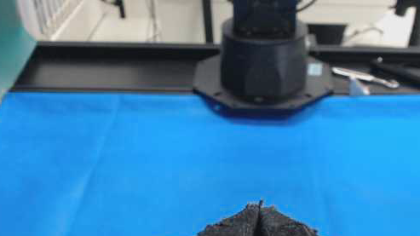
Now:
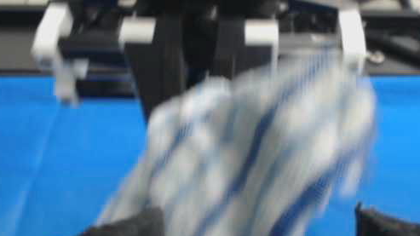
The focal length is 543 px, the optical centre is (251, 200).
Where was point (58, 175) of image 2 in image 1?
[114, 164]
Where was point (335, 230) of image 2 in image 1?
[354, 205]
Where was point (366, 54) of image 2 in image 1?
[382, 82]
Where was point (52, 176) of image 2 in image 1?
[109, 164]
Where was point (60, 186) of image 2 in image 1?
[116, 171]
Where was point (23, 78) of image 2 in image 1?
[83, 94]
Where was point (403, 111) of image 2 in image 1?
[415, 121]
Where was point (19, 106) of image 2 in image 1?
[79, 115]
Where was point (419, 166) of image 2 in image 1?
out of view
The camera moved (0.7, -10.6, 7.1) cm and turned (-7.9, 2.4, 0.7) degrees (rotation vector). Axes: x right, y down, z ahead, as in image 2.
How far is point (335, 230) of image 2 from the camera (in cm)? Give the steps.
In image 1: (354, 205)
Lens distortion: small
Corrected for the turn = (354, 205) rotated by (7.9, -2.4, -0.7) degrees = (331, 129)
Parallax in y = 129 - 230 = -101 px
Pixels from centre = 129 - 200 = -71 px
Depth = (focal length * move down - pixels from centre * move ahead) / parallax = (543 * (-10.6) - (-71) * 7.1) / (-101) = (-5755.8 - (-504.1)) / (-101) = -5251.7 / (-101) = 52.0 cm
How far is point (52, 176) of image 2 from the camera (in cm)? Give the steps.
In image 1: (109, 164)
Lens distortion: small
Corrected for the turn = (109, 164) rotated by (7.9, -2.4, -0.7) degrees = (81, 89)
Parallax in y = 89 - 176 = -87 px
Pixels from centre = 89 - 200 = -111 px
Depth = (focal length * move down - pixels from centre * move ahead) / parallax = (543 * (-10.6) - (-111) * 7.1) / (-87) = (-5755.8 - (-788.1)) / (-87) = -4967.7 / (-87) = 57.1 cm
